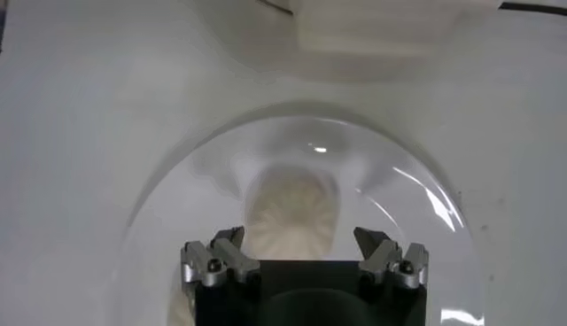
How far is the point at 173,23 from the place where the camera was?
11.27 inches

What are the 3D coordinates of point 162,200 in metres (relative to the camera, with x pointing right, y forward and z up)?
(-0.106, 0.247, -0.031)

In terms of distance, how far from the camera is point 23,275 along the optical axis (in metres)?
0.251

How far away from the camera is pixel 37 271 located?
252mm

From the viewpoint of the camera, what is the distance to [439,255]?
0.269 meters

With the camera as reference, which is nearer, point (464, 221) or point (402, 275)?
point (402, 275)

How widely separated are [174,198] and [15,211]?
14.5 centimetres

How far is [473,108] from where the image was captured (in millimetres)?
293

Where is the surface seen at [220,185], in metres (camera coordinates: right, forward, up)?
(-0.059, 0.258, -0.019)

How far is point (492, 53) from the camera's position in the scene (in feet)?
0.987

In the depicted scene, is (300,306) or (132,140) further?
(132,140)

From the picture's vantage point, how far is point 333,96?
0.287 meters

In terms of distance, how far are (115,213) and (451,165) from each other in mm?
323

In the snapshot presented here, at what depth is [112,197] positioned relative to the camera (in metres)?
0.264

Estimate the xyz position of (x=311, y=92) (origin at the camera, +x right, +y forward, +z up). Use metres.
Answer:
(0.024, 0.286, 0.071)

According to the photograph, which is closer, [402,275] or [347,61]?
[402,275]

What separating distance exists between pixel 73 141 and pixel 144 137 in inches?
2.53

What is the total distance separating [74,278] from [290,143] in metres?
0.225

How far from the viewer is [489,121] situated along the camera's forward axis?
29.3 cm

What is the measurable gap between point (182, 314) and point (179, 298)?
0.013 metres

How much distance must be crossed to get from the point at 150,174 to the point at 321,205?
0.529ft
